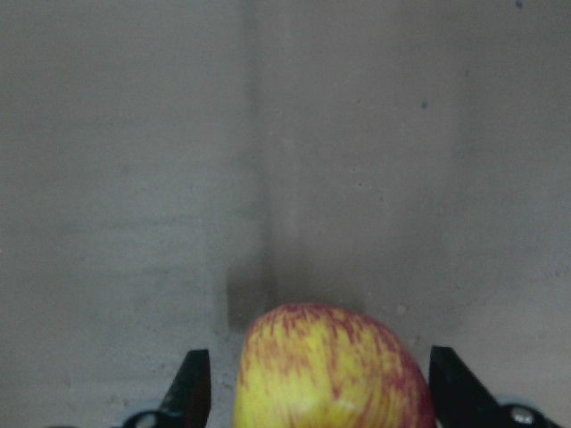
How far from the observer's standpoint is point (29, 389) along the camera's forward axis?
0.164 metres

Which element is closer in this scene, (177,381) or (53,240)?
(177,381)

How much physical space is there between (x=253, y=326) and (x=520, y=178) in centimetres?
11.1

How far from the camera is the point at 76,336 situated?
0.536 ft

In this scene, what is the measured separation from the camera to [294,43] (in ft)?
0.489

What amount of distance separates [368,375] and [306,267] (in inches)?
2.25

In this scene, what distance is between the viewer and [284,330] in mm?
120

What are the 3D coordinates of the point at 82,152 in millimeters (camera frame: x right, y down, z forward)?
(-76, -23, 155)

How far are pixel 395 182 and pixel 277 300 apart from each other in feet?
0.208

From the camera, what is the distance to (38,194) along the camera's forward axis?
0.157m

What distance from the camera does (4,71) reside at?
15.2 cm

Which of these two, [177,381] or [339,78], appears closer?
[177,381]

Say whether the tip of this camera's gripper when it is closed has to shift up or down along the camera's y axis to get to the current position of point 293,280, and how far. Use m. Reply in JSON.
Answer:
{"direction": "up", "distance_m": 0.033}

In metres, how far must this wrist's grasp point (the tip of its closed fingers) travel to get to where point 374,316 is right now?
0.028

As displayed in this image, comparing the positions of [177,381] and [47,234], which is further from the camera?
[47,234]

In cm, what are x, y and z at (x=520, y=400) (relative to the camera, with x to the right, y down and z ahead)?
(9.3, 7.4, 16.3)

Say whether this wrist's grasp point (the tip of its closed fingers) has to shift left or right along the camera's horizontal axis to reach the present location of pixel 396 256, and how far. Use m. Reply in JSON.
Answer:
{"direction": "right", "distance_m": 0.030}

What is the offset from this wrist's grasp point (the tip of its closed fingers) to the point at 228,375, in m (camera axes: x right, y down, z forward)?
(-0.035, 0.006, 0.004)

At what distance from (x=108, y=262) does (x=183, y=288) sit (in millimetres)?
31

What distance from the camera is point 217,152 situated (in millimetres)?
154

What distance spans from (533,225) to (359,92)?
0.082 metres

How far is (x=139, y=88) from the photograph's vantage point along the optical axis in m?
0.152

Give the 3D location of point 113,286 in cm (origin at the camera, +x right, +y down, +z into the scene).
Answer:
(-6.7, 2.8, 16.1)

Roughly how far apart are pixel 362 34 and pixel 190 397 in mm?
133

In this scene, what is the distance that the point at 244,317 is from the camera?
161 millimetres
